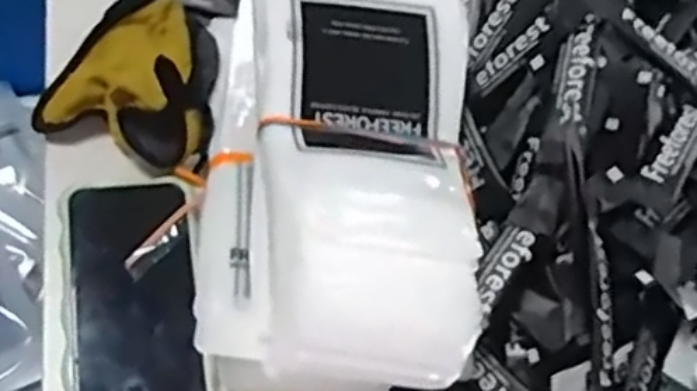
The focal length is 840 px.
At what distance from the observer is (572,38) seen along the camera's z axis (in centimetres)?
50.0

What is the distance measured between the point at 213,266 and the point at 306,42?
0.446 feet

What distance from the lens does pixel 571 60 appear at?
19.49 inches

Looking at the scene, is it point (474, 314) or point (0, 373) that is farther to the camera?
point (0, 373)

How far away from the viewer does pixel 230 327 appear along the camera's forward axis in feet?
1.38

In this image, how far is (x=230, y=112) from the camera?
1.676 ft

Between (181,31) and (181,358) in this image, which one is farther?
(181,31)

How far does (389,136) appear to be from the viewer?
0.48 metres

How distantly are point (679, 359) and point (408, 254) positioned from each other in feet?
0.52

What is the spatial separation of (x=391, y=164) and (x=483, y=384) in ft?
0.43

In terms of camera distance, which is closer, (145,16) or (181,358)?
(181,358)

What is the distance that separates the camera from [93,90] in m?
0.52

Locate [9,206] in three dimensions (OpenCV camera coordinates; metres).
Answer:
(-0.287, 0.009, 0.693)

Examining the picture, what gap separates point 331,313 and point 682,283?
17.9 cm

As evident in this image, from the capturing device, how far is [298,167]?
430mm

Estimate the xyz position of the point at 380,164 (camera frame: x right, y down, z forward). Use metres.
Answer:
(0.017, -0.016, 0.447)

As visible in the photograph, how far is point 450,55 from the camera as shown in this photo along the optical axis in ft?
1.65

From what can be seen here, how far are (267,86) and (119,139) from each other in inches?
4.66

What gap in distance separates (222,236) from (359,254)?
0.09 meters

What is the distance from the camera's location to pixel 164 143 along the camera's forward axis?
514mm

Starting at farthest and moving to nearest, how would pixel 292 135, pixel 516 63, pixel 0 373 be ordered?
pixel 0 373 → pixel 516 63 → pixel 292 135

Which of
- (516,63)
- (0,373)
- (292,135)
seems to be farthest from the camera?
(0,373)

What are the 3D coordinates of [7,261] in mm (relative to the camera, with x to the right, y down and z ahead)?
(-280, 54, 673)
